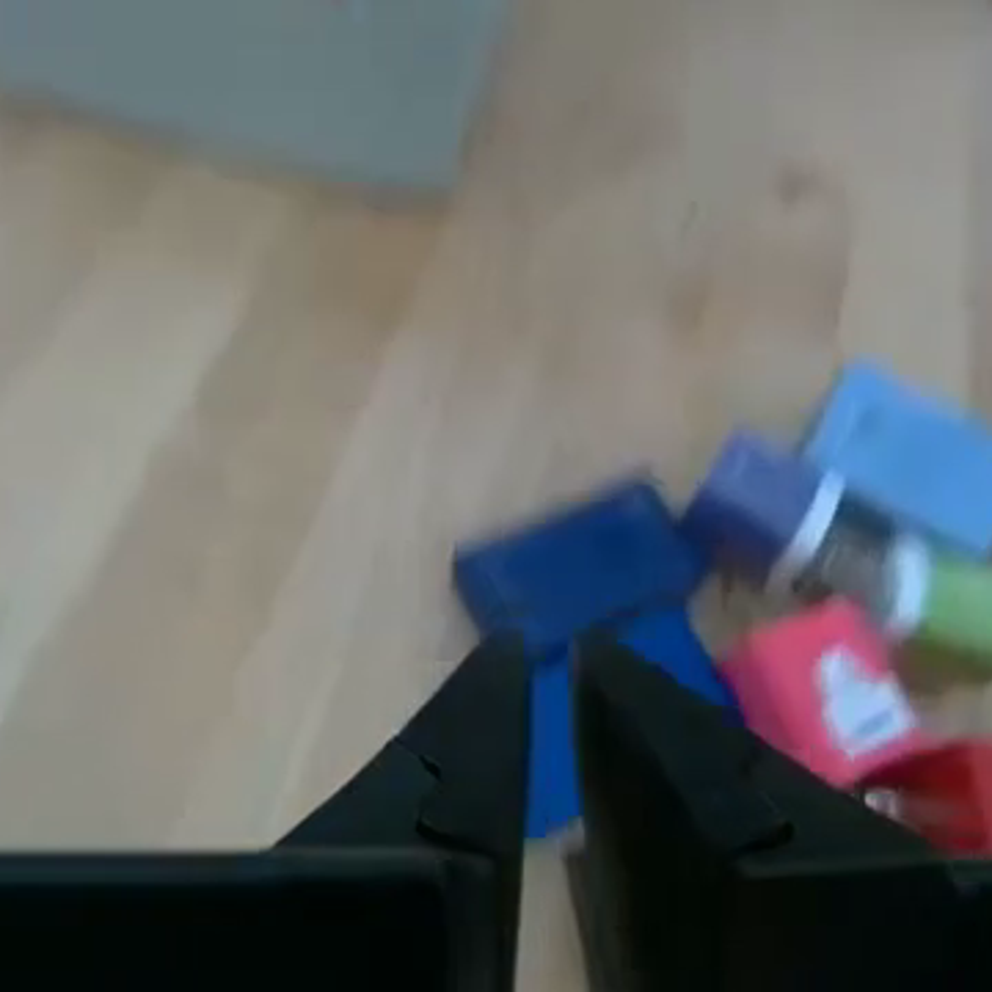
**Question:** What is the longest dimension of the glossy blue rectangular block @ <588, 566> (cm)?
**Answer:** I'd say 6.1cm.

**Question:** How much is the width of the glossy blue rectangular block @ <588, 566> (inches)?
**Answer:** My estimate is 1.2in.

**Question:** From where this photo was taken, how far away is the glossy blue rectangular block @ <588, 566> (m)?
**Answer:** The glossy blue rectangular block @ <588, 566> sits about 0.239m away.

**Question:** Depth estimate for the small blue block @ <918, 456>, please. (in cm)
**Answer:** I'd say 25.9cm.

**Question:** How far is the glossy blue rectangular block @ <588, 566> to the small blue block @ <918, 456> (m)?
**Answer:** ~0.106m

